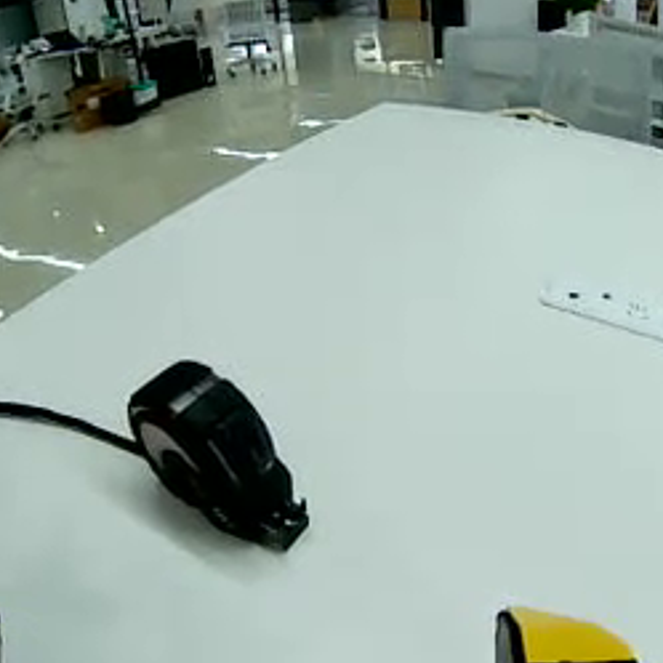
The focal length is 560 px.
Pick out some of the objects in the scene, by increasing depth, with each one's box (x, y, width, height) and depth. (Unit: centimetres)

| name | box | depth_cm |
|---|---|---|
| gray mesh chair | [543, 35, 112, 109] | 84.5 |
| gray mesh chair | [442, 27, 104, 85] | 94.4 |
| cardboard box | [67, 77, 66, 56] | 418.6 |

